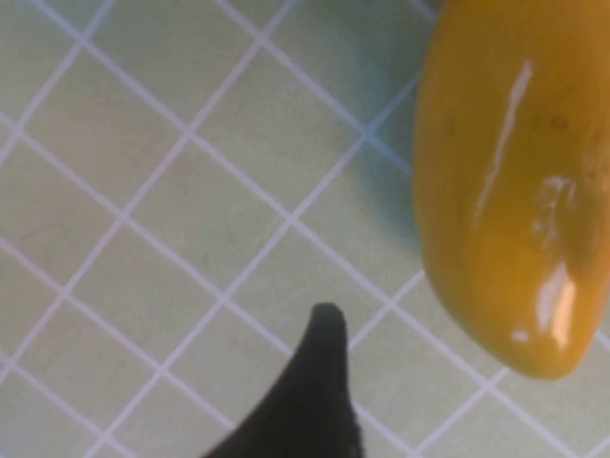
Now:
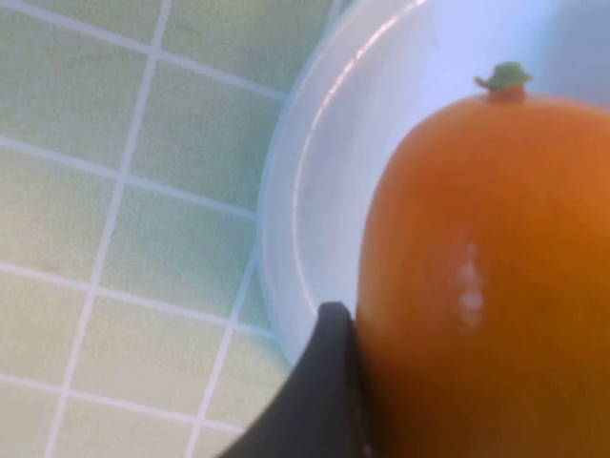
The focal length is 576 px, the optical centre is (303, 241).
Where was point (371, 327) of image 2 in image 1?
moved
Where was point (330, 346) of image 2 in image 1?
on the gripper
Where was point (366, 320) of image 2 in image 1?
moved
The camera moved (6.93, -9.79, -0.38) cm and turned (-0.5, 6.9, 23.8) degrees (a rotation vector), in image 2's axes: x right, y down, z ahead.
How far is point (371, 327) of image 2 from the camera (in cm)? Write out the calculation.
Same point in image 1: it moved, so can't triangulate
Estimated depth ≈ 9.9 cm
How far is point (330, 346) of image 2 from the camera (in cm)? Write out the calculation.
Same point in image 1: it moves with the camera, so can't triangulate
Estimated depth ≈ 9.6 cm
